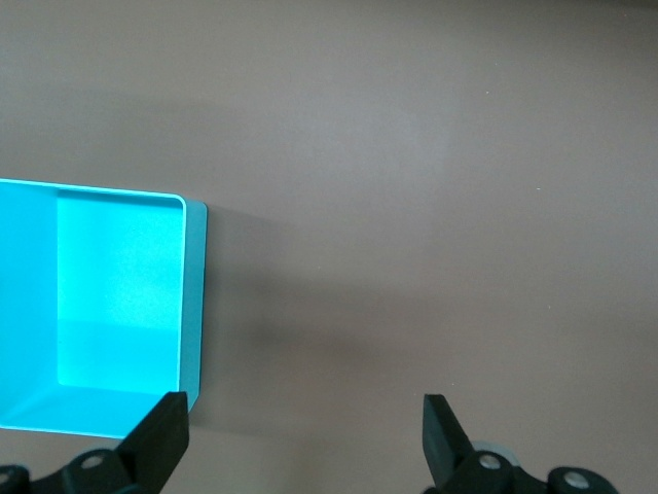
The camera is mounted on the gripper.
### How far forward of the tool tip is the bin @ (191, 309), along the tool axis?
Approx. 37.1 centimeters

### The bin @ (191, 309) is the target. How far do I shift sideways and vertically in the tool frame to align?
Left by 18.1 centimeters; down by 4.9 centimeters

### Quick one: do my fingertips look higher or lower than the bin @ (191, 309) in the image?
Lower

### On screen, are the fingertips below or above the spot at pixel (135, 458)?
Above

